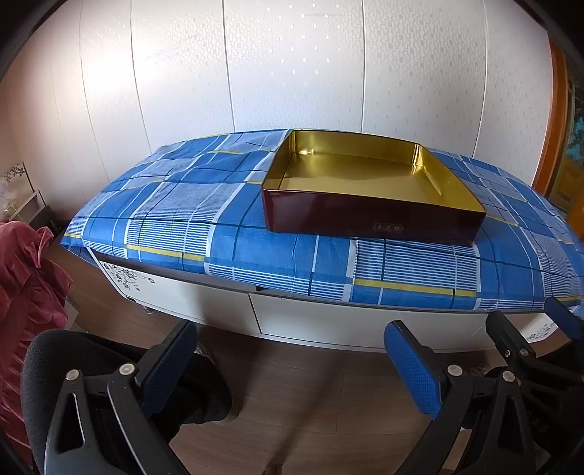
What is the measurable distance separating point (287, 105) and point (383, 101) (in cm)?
28.0

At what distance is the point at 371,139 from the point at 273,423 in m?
0.65

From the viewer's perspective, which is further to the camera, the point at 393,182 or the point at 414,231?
the point at 393,182

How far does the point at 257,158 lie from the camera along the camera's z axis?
443 mm

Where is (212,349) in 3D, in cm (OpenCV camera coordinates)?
(-21.4, 26.4, 55.2)

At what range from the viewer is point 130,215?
13.49 inches

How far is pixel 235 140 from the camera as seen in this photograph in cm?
57.6

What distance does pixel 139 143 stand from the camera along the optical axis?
72.2 centimetres

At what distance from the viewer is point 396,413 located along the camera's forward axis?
39.1 centimetres

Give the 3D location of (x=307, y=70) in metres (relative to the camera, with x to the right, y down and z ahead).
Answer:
(0.045, -0.505, 0.468)

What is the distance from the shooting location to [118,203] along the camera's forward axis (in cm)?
38.6

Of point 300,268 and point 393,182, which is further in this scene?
point 393,182

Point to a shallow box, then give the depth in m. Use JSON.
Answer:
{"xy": [372, 216], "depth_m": 0.222}

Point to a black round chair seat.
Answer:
(91, 369)

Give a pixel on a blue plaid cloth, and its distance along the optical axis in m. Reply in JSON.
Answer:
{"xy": [172, 219], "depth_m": 0.313}

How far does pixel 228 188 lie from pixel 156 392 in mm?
337

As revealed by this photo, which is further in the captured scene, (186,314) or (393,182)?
(186,314)

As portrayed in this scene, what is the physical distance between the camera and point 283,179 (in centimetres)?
36.7

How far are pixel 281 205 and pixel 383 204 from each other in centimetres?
10.6

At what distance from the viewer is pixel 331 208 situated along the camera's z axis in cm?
22.6
